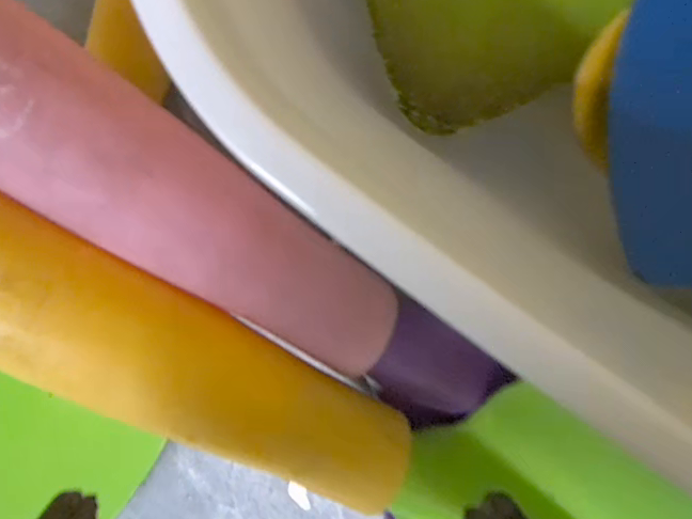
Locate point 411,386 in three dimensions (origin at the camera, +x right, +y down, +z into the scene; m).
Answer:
(0.011, 0.021, 0.142)

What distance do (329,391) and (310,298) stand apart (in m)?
0.016

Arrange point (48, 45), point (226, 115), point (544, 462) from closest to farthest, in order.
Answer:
point (226, 115) → point (48, 45) → point (544, 462)

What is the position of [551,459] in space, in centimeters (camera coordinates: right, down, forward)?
(3.7, 3.3, 14.7)

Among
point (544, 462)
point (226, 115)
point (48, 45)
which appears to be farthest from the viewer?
point (544, 462)

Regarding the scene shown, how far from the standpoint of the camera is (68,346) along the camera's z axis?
11.5cm

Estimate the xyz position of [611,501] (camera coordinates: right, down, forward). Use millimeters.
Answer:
(47, 39, 148)

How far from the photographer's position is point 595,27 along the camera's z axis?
12.4cm

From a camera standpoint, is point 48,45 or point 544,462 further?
point 544,462

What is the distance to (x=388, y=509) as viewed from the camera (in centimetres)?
14.5

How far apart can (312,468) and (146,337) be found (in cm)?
3.6

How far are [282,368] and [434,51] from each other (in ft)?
0.189

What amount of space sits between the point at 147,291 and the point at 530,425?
2.94 inches

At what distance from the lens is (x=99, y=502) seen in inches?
6.36

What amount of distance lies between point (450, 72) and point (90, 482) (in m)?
0.111

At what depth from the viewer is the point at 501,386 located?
146mm

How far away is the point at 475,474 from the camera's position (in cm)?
14.6

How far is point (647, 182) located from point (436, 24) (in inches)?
1.62

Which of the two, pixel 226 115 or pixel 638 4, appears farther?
pixel 638 4

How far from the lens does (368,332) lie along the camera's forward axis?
0.426 ft

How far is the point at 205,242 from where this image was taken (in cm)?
11.9

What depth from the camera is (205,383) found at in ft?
0.402

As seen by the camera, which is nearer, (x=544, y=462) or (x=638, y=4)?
(x=638, y=4)
